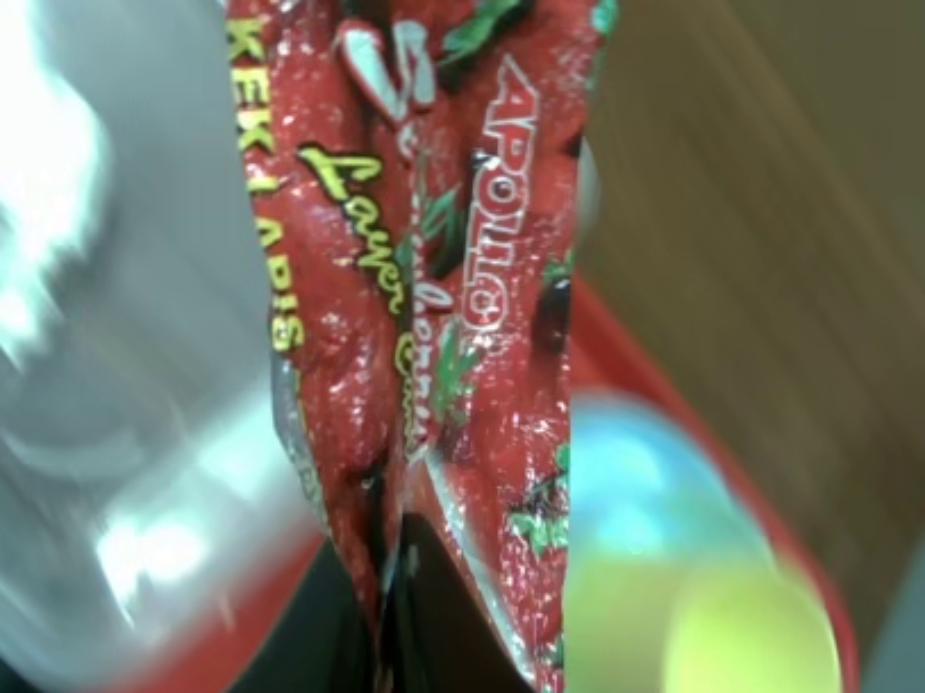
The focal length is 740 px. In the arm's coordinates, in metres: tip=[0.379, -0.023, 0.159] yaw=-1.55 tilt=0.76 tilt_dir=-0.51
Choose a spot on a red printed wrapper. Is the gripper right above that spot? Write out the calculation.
Red printed wrapper: pixel (421, 3)
Going straight down, the gripper lands at: (165, 473)
Error right in the image ≈ -0.008 m (measured parallel to the ground, though from here the point appears right of the landing spot)
Error up in the image ≈ 0.063 m
Image right, in the arm's axes = (cos(yaw), sin(yaw)) = (cos(-1.55), sin(-1.55)) = (0.021, -1.000)
Image up, in the arm's axes = (-sin(yaw), cos(yaw)) = (1.000, 0.021)
Move = error right × image right + error up × image up = -0.008 × (0.021, -1.000) + 0.063 × (1.000, 0.021) = (0.063, 0.009) m
New position = tip + move = (0.379, -0.023) + (0.063, 0.009) = (0.442, -0.014) m
Distance to move = √(0.063² + 0.009²) = 0.064 m
Lined up (within 0.02 m)? 0.064 ≥ 0.02, so no
